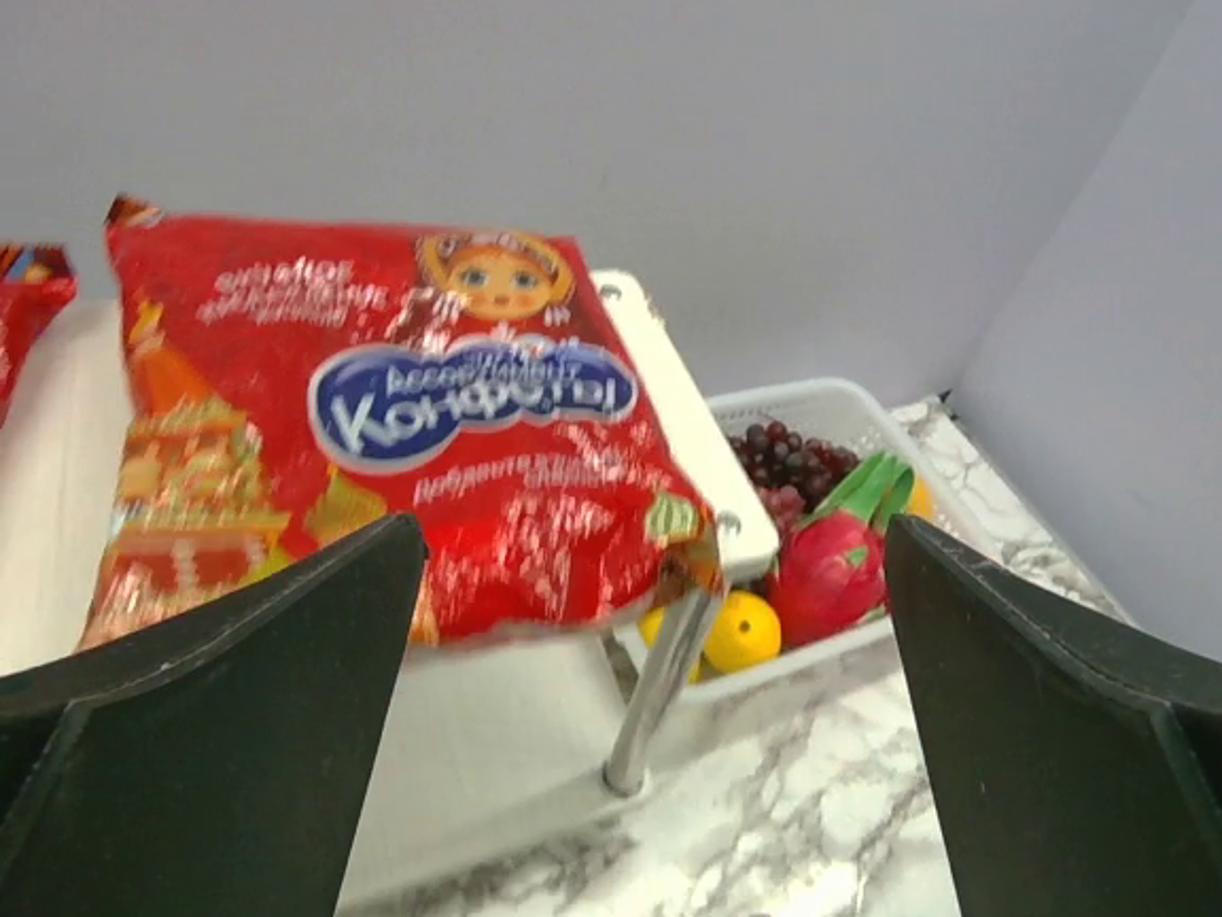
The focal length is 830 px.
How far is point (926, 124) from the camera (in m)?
0.681
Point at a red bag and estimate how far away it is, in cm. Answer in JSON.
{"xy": [332, 376], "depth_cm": 30.1}
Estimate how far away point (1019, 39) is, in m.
0.658
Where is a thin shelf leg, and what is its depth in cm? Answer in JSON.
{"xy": [671, 659], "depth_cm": 42.8}
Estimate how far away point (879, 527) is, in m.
0.706
